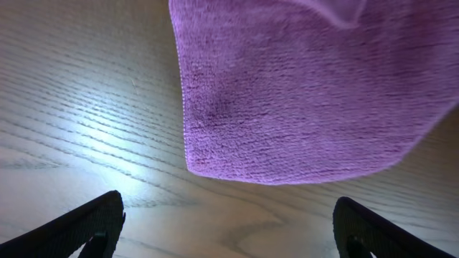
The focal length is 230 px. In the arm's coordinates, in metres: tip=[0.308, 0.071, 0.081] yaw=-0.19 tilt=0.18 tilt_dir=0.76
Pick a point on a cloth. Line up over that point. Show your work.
Cloth: at (316, 97)
Spot straight below the gripper: (216, 145)
Gap right in the image: about 0.074 m
Gap up in the image: about 0.034 m
Image right, in the arm's axes = (cos(yaw), sin(yaw)) = (cos(-0.19), sin(-0.19)) = (0.982, -0.189)
Image up, in the arm's axes = (-sin(yaw), cos(yaw)) = (0.189, 0.982)
Move = gap right * image right + gap up * image up = 0.074 * (0.982, -0.189) + 0.034 * (0.189, 0.982) = (0.079, 0.019) m
Goal = tip + move = (0.308, 0.071) + (0.079, 0.019) = (0.387, 0.090) m
Length of the move = sqrt(0.079^2 + 0.019^2) = 0.081 m
Lined up to begin with (within 0.02 m)? 0.081 >= 0.02, so no
